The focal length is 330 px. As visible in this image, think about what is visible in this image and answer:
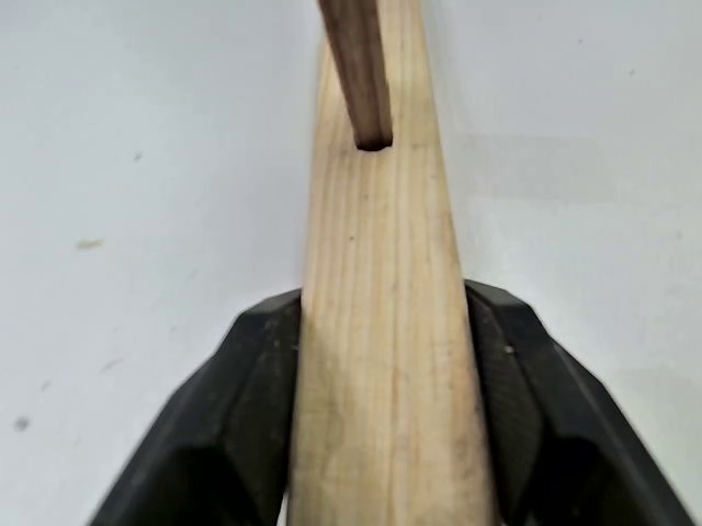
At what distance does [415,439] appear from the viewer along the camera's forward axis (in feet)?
0.220

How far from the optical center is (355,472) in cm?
6.6

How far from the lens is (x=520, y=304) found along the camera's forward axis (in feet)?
0.233

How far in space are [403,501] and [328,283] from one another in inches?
1.92

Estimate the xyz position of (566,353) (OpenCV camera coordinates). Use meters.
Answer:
(0.035, 0.013, 0.060)

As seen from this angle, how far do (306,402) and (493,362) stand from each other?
4.0 centimetres

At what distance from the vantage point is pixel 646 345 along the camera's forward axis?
93 mm

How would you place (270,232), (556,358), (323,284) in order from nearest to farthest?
1. (556,358)
2. (323,284)
3. (270,232)

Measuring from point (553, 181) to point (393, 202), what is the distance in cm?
6.1

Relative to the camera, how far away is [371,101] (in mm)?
84

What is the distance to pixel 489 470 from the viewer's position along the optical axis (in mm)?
66

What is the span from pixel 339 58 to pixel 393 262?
0.047 m

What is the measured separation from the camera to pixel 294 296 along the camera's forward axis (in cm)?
8.2

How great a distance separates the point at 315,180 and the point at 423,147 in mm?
33

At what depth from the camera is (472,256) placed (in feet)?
0.351

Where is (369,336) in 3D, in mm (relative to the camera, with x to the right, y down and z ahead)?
(0, 13, 76)

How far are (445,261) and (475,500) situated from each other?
5.0 centimetres

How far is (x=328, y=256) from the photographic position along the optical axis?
0.086m

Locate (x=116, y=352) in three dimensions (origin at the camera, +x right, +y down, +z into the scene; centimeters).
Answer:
(-7.8, 2.2, 10.2)

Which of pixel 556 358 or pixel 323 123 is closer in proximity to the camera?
pixel 556 358

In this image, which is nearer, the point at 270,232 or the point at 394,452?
the point at 394,452

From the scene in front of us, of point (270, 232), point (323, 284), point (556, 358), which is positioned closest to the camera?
point (556, 358)

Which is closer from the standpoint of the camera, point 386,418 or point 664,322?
point 386,418
